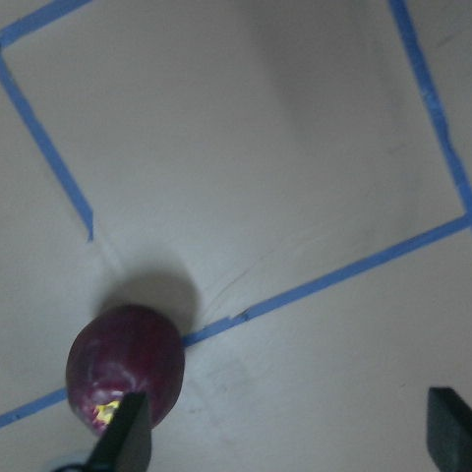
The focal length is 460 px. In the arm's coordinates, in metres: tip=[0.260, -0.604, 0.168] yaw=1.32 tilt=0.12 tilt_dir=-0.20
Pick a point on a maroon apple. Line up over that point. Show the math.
Maroon apple: at (128, 351)
Going straight down, the gripper lands at: (267, 263)
Gap right in the picture ~ -0.087 m
Gap up in the picture ~ -0.036 m
Picture right, in the arm's axes = (cos(yaw), sin(yaw)) = (cos(1.32), sin(1.32)) = (0.248, 0.969)
Picture up, in the arm's axes = (-sin(yaw), cos(yaw)) = (-0.969, 0.248)
Move = gap right * picture right + gap up * picture up = -0.087 * (0.248, 0.969) + (-0.036) * (-0.969, 0.248) = (0.013, -0.093) m
Target = tip + move = (0.260, -0.604) + (0.013, -0.093) = (0.273, -0.697) m
Length of the move = sqrt(0.013**2 + (-0.093)**2) = 0.094 m
Lined up already (within 0.02 m)? 0.094 >= 0.02, so no
